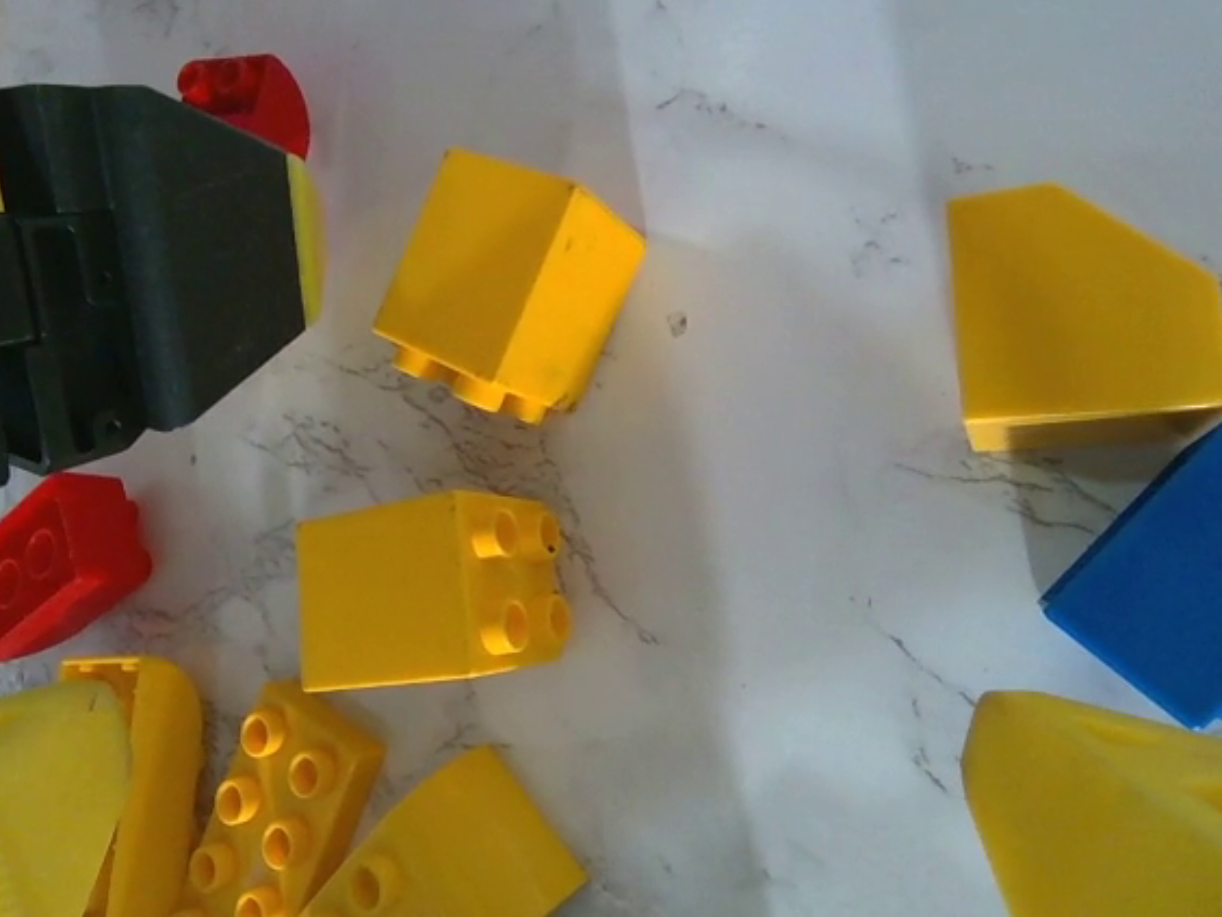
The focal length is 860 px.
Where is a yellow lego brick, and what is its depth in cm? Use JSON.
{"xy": [423, 590], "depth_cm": 14.8}
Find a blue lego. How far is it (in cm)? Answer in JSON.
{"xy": [1145, 601], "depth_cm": 9.8}
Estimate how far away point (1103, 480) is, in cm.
12.9
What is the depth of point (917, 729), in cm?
13.5
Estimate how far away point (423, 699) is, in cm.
18.1
